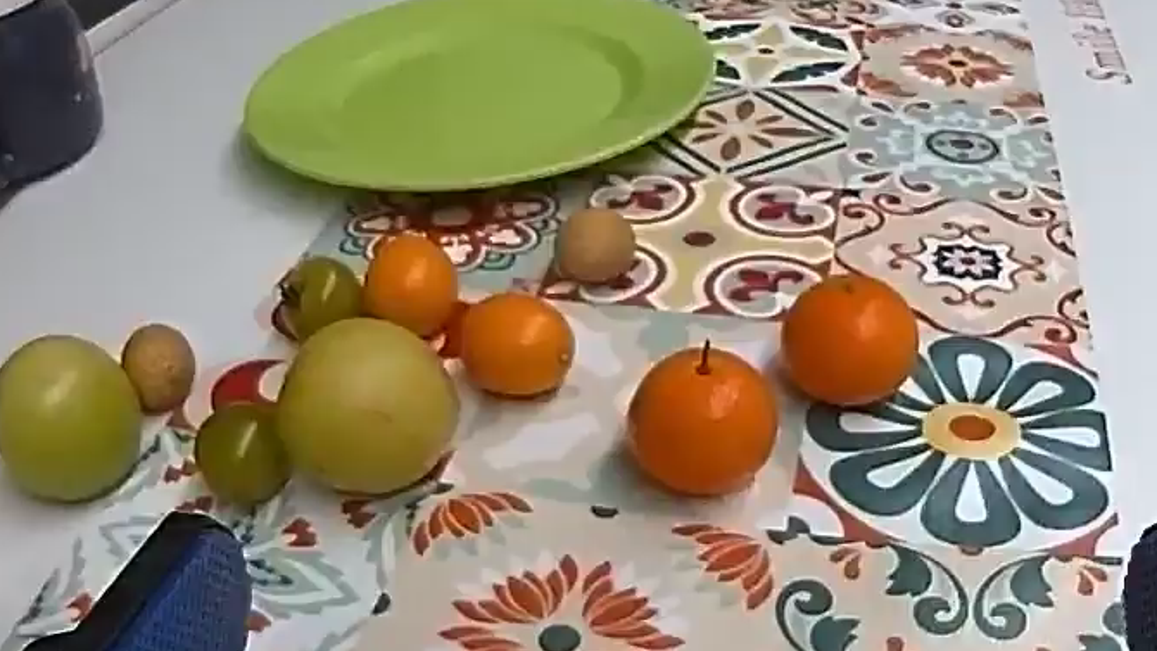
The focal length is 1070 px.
A tool is carried from the dark blue mug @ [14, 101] straight over to the orange @ [705, 413]. Does it head left or right in the picture?
right
Mirror this picture across its vertical midline: is the large yellow-green fruit @ [63, 398] now right or left of centre?
right
If you nudge a selection box from the orange @ [705, 413] to the dark blue mug on this image using arrow keys, do you press left or right?
left
Would the claim that the large yellow-green fruit @ [63, 398] is smaller than the dark blue mug be incorrect for the real objects?
no
Which of the dark blue mug or the large yellow-green fruit @ [63, 398] would leave more free room in a box after being packed?
the large yellow-green fruit
In standard image coordinates, where y grows downward, which of the dark blue mug or the large yellow-green fruit @ [63, 398] has the larger y value?
the large yellow-green fruit
